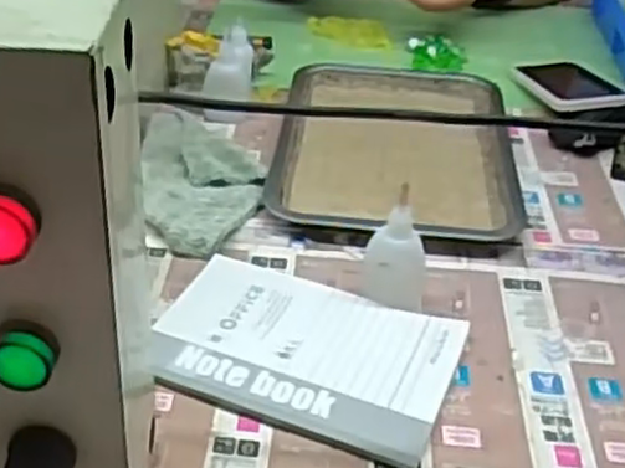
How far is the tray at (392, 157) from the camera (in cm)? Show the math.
Edges: (263, 191), (525, 214)
Physical size ≈ 25.3 cm
Size in the image = √((525 - 263)² + (214 - 191)²) = 263 px
Focal length ≈ 870 px
Distance = focal length × physical size / size in the image = 870 × 25.3 / 263 = 83.7 cm
